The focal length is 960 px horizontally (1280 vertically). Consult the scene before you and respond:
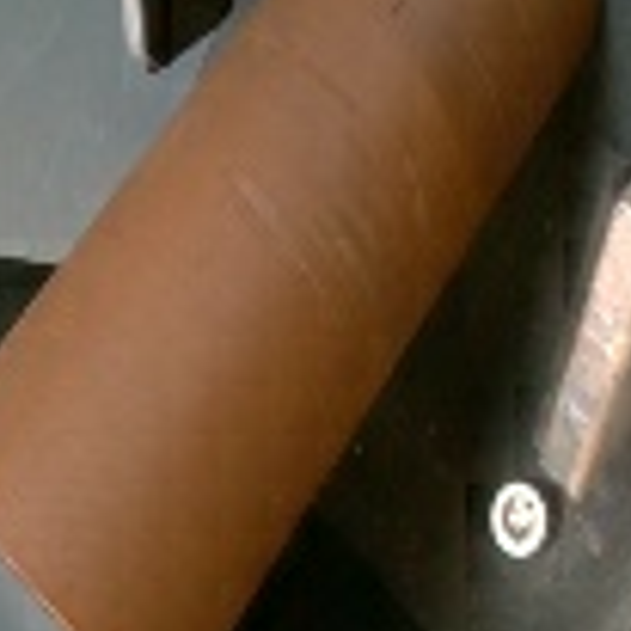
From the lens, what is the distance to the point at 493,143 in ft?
0.432

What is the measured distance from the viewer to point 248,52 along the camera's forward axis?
0.127 metres

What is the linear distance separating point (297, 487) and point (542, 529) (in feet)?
0.183

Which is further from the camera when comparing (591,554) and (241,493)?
(591,554)

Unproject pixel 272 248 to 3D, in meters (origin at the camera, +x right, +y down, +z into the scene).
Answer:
(-0.005, -0.006, 0.115)

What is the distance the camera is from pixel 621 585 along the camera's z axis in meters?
0.154

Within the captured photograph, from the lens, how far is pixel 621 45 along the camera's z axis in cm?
14.7

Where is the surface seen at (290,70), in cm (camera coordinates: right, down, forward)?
(-0.3, -2.3, 12.3)

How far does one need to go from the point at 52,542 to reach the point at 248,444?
2.4 cm

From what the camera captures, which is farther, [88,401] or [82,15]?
[82,15]

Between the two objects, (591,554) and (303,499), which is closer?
(303,499)

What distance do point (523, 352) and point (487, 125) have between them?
4.3 centimetres

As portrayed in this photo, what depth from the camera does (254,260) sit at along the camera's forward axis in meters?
0.114

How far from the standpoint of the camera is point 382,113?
0.122 metres

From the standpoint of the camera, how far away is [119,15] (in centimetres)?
22.7

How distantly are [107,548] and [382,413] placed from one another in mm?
83

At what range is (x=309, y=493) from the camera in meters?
0.121

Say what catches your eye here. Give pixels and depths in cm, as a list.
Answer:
- peg [284,248]: 11.5 cm
